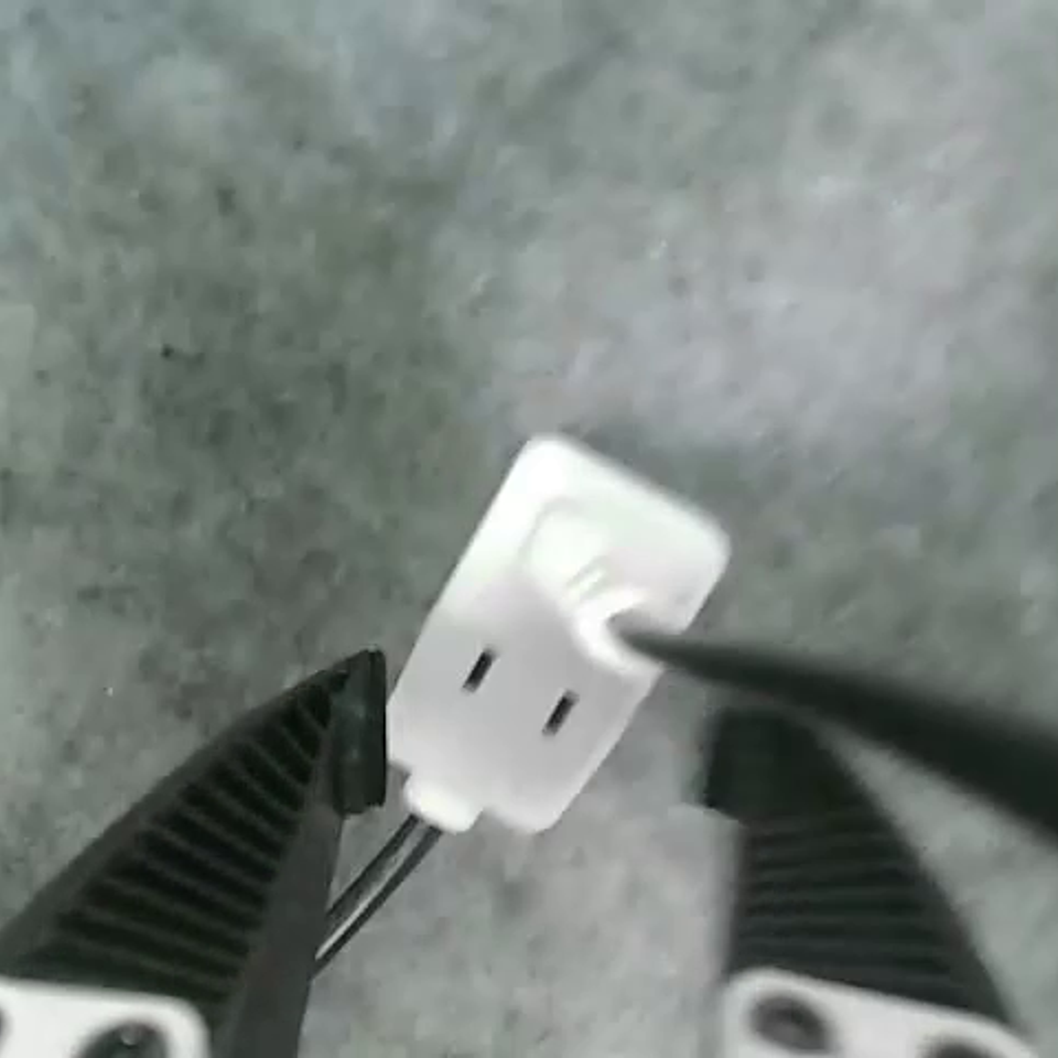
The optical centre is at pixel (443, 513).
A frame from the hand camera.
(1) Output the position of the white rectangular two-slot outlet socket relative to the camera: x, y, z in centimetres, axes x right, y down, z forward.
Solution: (1.6, 1.6, 14.4)
